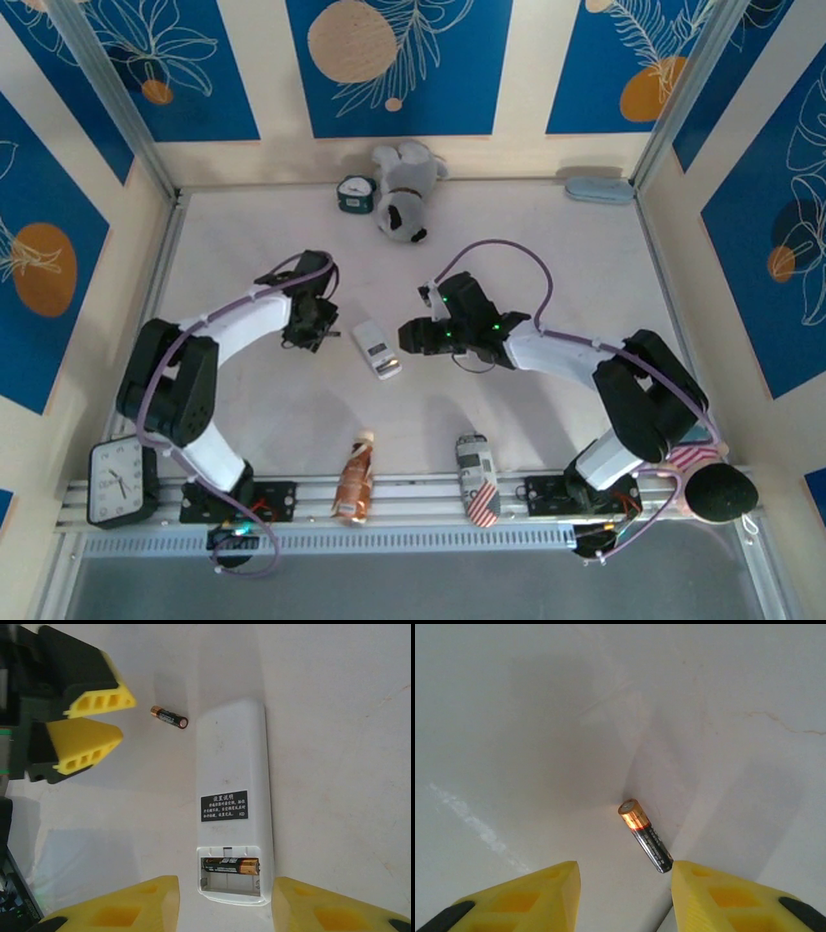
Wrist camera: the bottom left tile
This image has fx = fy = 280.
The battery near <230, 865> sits 0.169 metres from the camera.
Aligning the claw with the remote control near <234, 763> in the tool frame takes 0.005 metres right and 0.009 metres up.
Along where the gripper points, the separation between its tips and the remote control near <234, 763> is 0.095 metres.
